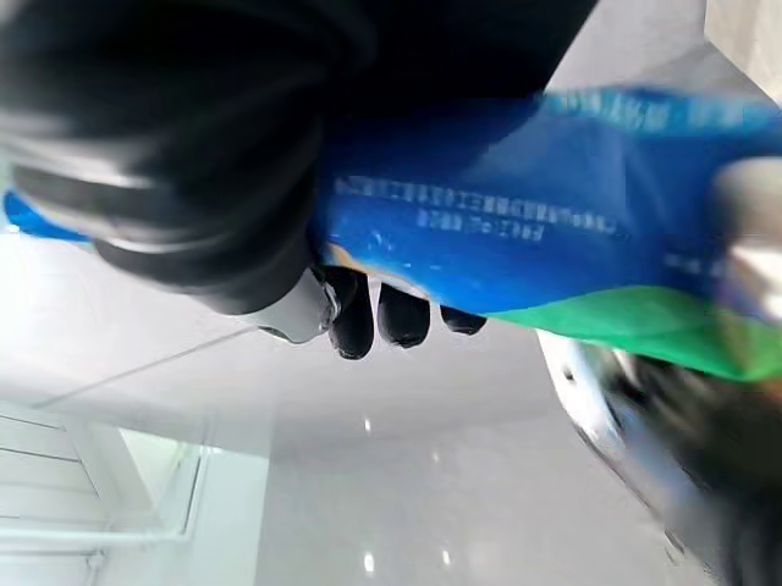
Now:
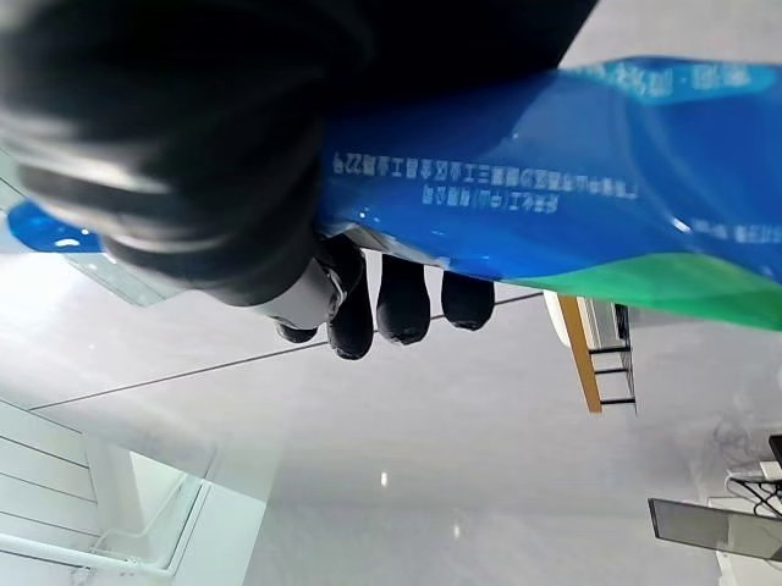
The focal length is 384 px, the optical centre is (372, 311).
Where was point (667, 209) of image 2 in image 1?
moved
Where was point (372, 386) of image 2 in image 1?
hidden
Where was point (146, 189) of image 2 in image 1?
on the gripper
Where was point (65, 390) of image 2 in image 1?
[68, 385]
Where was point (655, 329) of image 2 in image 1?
hidden
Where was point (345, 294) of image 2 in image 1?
on the gripper
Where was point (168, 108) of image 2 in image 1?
on the gripper
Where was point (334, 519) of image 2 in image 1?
[332, 459]
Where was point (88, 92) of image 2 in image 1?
on the gripper
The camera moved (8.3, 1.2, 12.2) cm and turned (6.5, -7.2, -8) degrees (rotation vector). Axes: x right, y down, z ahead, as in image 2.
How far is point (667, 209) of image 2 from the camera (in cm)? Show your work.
In image 1: it moved, so can't triangulate
Depth ≈ 6.2 cm
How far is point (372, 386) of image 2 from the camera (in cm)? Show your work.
In image 1: hidden, so can't triangulate
Depth ≈ 74.9 cm
